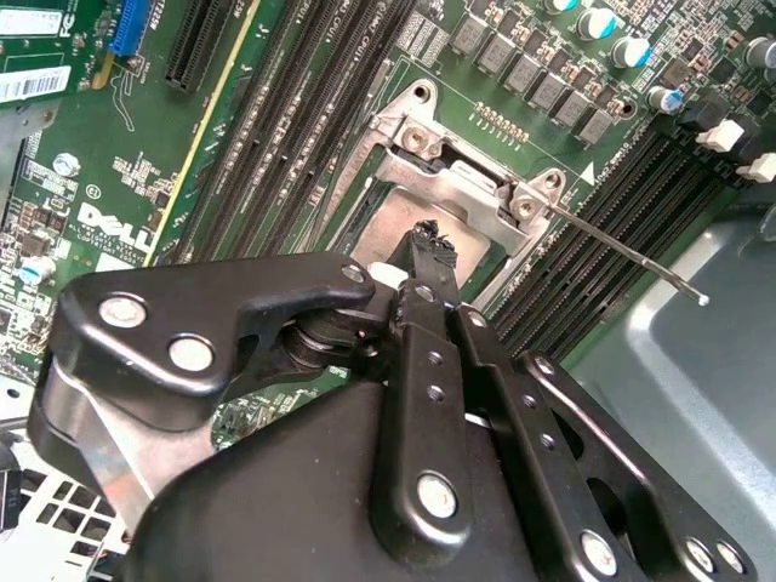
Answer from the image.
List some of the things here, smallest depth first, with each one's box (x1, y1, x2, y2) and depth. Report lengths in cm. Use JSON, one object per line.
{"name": "white plastic connector", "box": [367, 262, 409, 290], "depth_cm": 13.6}
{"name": "black memory slot", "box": [165, 0, 234, 92], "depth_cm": 13.7}
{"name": "blue connector", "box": [109, 0, 152, 57], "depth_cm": 14.0}
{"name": "cylindrical capacitor", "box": [577, 8, 616, 40], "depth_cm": 14.0}
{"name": "cylindrical capacitor", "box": [611, 36, 651, 68], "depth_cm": 14.4}
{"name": "white plastic connector", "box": [696, 120, 744, 153], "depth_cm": 14.6}
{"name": "cylindrical capacitor", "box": [647, 86, 684, 114], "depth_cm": 15.0}
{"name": "white plastic connector", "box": [736, 153, 776, 183], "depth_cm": 15.2}
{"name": "black memory slot", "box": [261, 0, 416, 256], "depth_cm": 15.5}
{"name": "black memory slot", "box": [170, 0, 307, 263], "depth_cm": 15.6}
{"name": "green computer motherboard", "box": [0, 0, 776, 382], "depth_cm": 16.0}
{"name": "black memory slot", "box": [198, 0, 340, 261], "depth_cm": 16.7}
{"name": "black memory slot", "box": [229, 0, 380, 257], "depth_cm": 16.9}
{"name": "cylindrical capacitor", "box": [18, 256, 56, 286], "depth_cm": 17.4}

